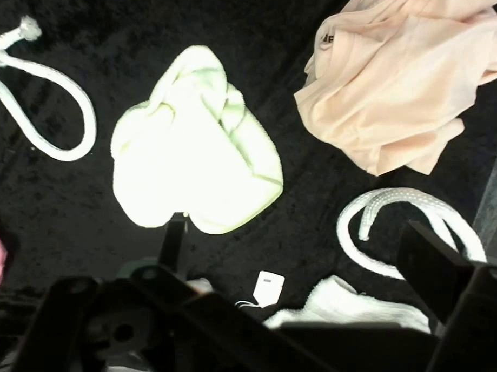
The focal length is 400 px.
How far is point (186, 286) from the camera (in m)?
0.11
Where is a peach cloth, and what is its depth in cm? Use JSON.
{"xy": [406, 86], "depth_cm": 35.5}
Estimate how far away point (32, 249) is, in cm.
54.8
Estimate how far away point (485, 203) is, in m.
1.38
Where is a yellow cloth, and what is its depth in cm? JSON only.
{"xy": [196, 150], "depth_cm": 42.0}
